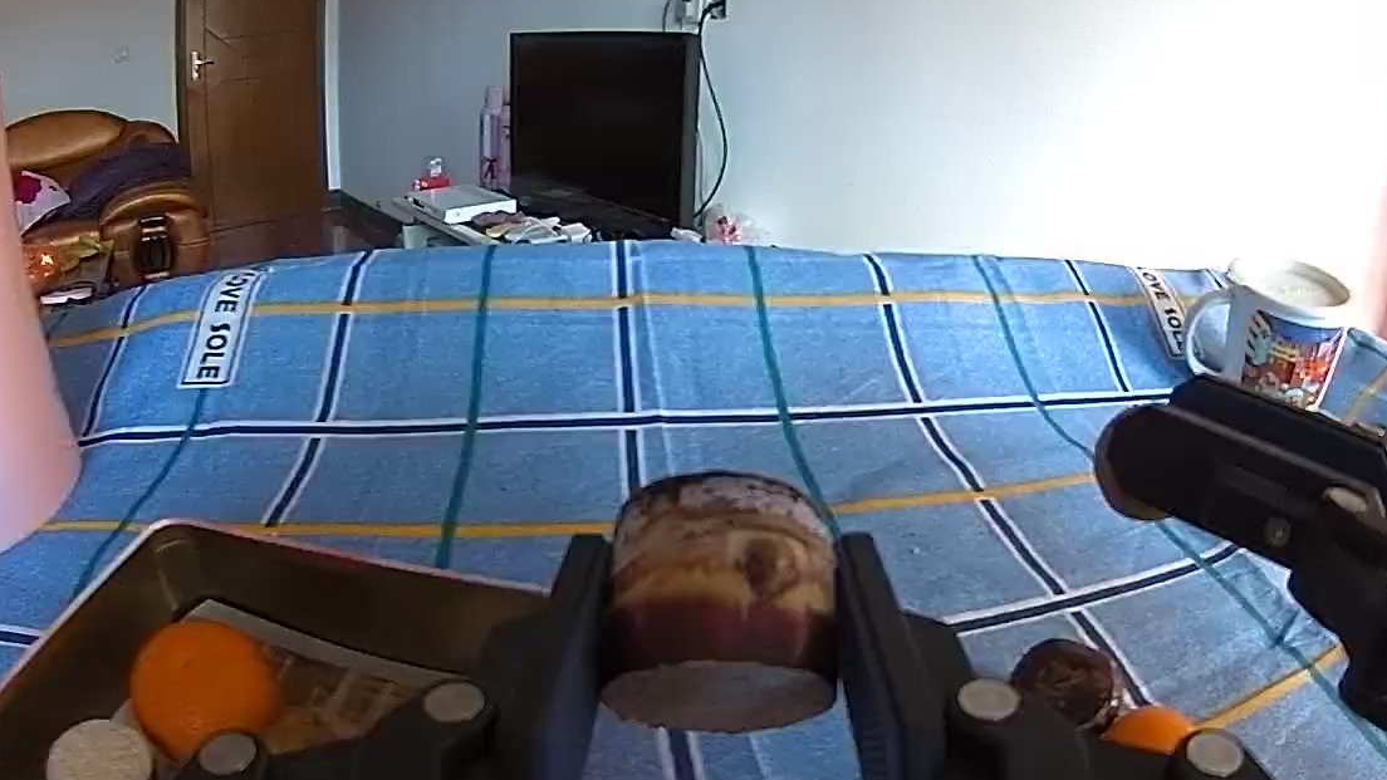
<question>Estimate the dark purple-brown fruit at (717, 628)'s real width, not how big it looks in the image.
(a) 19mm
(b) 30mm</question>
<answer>b</answer>
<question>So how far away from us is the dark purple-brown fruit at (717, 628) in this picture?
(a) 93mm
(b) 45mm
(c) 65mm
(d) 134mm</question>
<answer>a</answer>
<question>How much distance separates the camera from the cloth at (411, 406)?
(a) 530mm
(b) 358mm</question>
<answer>b</answer>
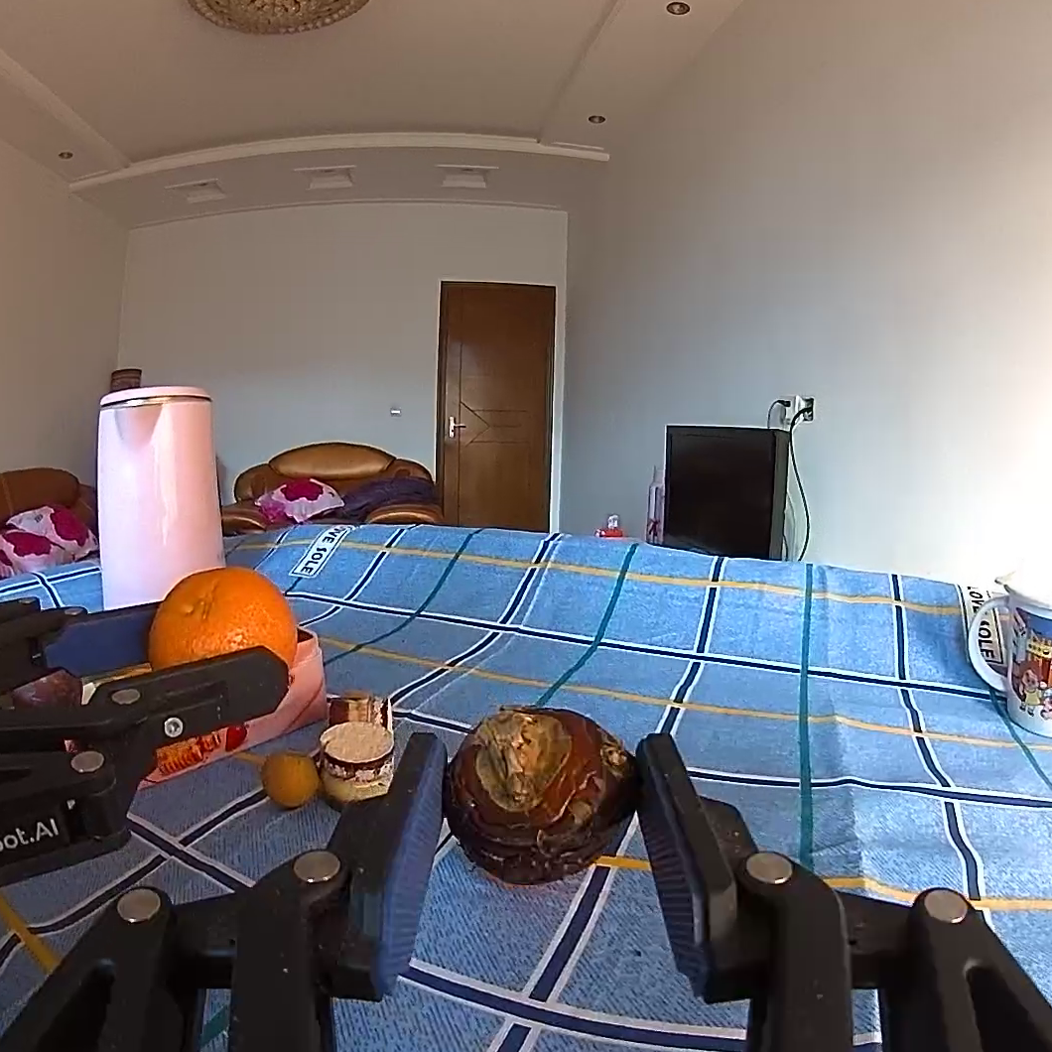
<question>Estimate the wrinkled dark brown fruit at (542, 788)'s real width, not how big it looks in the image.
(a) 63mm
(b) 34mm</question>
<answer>b</answer>
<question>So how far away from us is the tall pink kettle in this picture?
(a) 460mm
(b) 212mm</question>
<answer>a</answer>
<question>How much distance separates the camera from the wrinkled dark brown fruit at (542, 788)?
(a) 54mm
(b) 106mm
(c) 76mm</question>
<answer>b</answer>
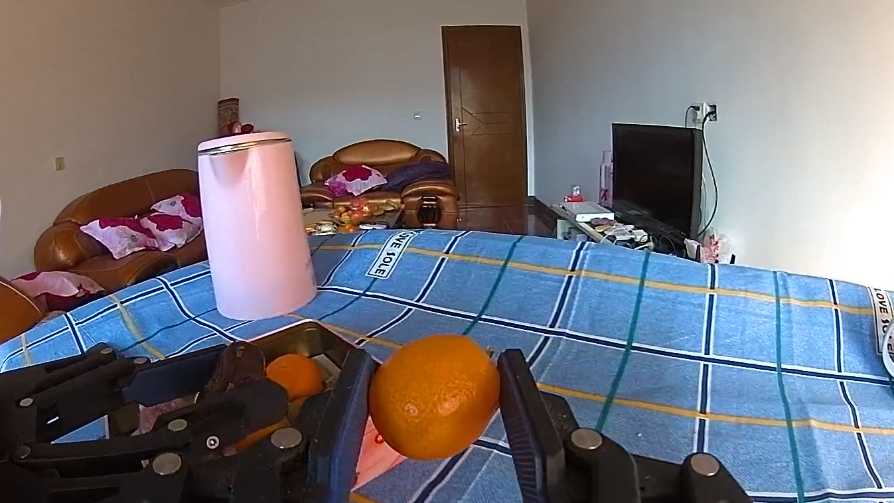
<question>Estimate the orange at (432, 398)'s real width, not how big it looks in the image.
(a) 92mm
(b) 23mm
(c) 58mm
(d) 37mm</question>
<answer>d</answer>
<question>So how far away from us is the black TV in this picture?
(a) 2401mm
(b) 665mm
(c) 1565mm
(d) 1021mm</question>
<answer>c</answer>
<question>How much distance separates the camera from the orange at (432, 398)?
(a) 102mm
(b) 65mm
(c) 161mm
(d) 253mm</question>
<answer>a</answer>
